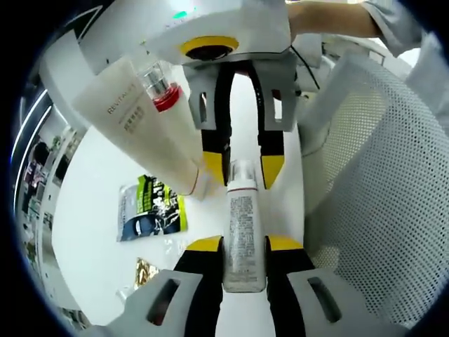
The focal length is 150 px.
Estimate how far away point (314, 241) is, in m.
0.159
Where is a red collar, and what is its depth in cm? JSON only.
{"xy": [166, 100], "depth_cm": 11.4}
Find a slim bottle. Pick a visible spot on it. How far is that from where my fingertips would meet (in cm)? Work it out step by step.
Where the fingertips would meet: at (235, 230), depth ~ 12.4 cm
Slim bottle: at (243, 235), depth ~ 9.8 cm
Ahead = object depth - fingertip depth = 9.8 - 12.4 = -2.6 cm
Right of the fingertips ~ 0.6 cm
Down from the fingertips ~ -0.7 cm
Straight-line distance = sqrt(ahead**2 + right**2 + down**2) = sqrt((-2.6)**2 + 0.6**2 + (-0.7)**2) = 2.8 cm
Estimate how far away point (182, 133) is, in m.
0.136
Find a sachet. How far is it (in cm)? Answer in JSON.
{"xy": [151, 208], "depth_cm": 20.2}
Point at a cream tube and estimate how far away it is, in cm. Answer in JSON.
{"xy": [144, 116], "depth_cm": 9.0}
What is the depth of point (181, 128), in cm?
13.2
